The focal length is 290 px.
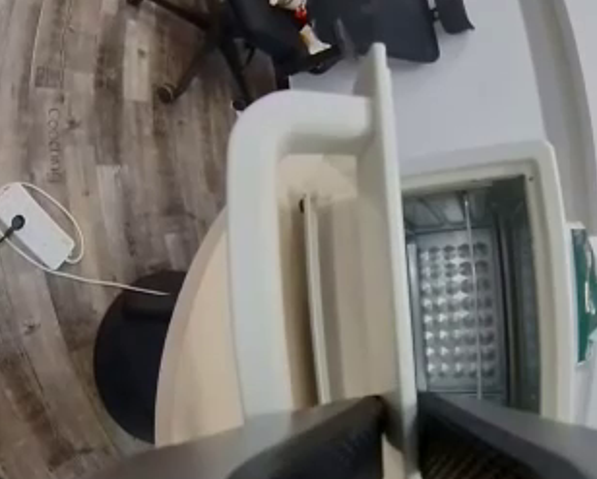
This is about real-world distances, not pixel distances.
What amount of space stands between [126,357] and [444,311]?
85.0cm

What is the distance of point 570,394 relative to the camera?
152mm

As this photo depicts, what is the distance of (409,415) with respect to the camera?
8.9cm

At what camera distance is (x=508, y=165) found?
0.205 m

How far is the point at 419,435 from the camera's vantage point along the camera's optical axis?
8.9 cm

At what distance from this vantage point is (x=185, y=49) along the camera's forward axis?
3.560 ft

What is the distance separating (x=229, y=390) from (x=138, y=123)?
3.254 feet

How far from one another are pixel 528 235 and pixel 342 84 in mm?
1391

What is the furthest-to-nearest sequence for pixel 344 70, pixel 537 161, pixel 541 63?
1. pixel 344 70
2. pixel 541 63
3. pixel 537 161

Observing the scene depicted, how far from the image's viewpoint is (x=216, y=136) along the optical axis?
1223 millimetres

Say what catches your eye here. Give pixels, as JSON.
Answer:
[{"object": "white door", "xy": [380, 251]}]

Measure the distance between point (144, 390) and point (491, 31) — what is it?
186.9 cm

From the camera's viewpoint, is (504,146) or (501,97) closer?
(504,146)

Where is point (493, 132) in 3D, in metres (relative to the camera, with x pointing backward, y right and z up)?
(-1.025, 0.795, 0.479)

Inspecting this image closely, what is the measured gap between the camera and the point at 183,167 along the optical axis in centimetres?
108.5

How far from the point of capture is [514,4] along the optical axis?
87.8cm

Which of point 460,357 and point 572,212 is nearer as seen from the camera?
point 460,357

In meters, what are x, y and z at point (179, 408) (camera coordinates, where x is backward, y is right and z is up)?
(-0.190, -0.088, -0.113)
